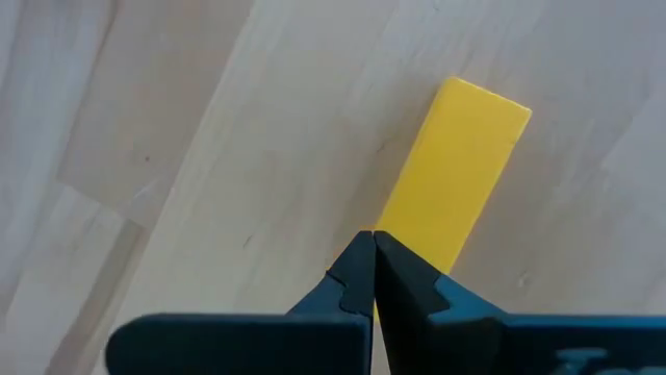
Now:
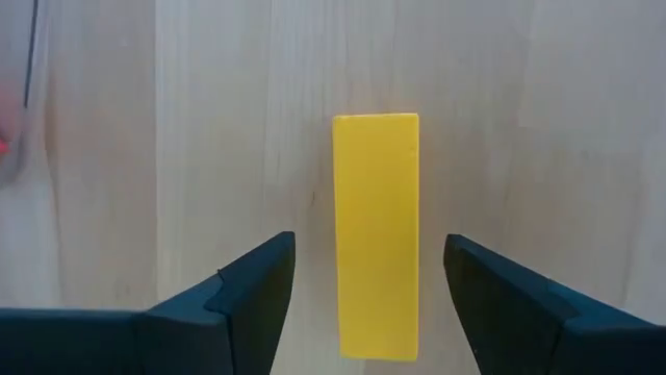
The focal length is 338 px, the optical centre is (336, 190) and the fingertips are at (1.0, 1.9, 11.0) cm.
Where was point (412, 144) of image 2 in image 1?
[514, 137]
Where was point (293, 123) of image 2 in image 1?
[399, 67]
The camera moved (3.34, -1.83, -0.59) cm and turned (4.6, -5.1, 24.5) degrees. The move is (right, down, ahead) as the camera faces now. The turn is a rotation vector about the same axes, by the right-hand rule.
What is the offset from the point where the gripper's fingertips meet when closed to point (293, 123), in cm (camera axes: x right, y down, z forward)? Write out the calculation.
Same point in image 1: (399, 67)
Lens distortion: small
Without the rotation = (399, 67) rotated by (-4.6, 5.1, -24.5) degrees = (377, 74)
Disparity in x = 377 - 293 = 84 px
Pixels from centre = 377 - 336 = 41 px
Depth = (focal length * move right - pixels from centre * move ahead) / disparity = (338 * 3.34 - 41 * (-0.59)) / 84 = (1128.92 - (-24.19)) / 84 = 1153.11 / 84 = 13.7 cm
Right of the camera = (x - centre x) * depth / focal length = (293 - 336) * 13.7 / 338 = -1.7 cm
Down from the camera = (y - centre y) * depth / focal length = (123 - 190) * 13.7 / 338 = -2.7 cm
Offset = (right, down, depth) - fingertips = (-1.7, -2.7, 13.7) - (1.0, 1.9, 11.0) = (-2.7, -4.6, 2.7) cm
Would closing now pinch that exact spot? no
